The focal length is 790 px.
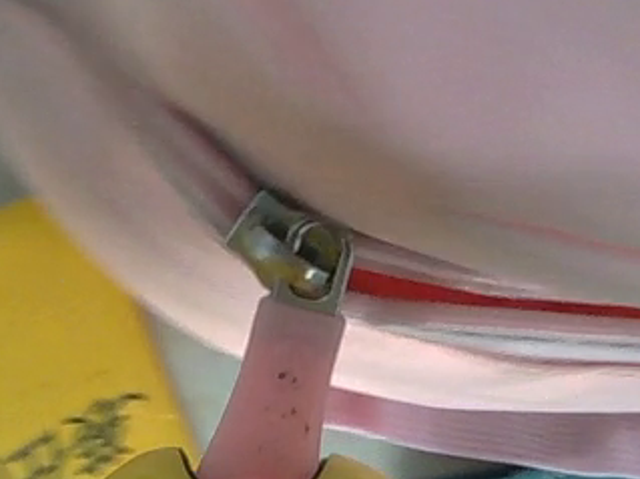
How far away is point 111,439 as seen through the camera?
17.8 cm

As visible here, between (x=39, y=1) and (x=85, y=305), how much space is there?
0.075 meters

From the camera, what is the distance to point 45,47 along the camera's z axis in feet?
0.422

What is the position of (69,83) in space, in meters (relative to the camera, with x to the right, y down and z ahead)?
(-0.042, -0.027, 0.130)

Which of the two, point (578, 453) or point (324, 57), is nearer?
point (324, 57)

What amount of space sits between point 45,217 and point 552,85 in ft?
0.368

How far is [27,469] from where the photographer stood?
0.173m

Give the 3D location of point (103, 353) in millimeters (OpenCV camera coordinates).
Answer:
(-50, 26, 178)

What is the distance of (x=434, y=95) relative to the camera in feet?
0.439

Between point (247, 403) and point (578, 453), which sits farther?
point (578, 453)

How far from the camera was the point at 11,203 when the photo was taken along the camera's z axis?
0.576 feet

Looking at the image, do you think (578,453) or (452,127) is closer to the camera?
(452,127)

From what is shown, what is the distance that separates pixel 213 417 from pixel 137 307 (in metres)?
0.034

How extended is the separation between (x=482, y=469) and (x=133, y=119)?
0.131 meters

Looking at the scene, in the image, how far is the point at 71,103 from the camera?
0.429 ft

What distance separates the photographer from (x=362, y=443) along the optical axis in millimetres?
202

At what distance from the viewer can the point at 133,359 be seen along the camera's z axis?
0.180 metres
